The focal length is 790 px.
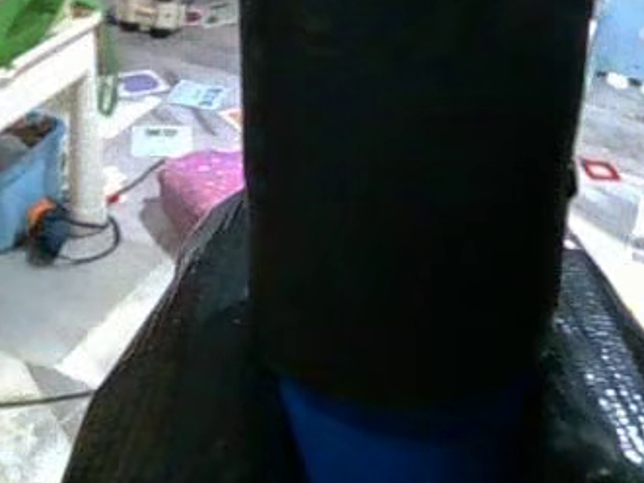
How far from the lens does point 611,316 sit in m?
0.068

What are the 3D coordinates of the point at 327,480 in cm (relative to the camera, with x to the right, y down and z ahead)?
(0.0, 1.8, 6.2)

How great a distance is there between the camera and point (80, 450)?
2.51 inches

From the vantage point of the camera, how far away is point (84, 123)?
1.253 metres

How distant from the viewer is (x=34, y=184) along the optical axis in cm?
131.4

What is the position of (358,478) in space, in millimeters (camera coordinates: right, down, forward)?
(3, 18, 62)

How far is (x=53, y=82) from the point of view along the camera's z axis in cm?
112.7

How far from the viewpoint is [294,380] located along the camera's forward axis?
61mm

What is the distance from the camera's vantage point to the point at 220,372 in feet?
0.199

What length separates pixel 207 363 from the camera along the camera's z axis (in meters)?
0.062

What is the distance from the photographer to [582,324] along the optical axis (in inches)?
2.59
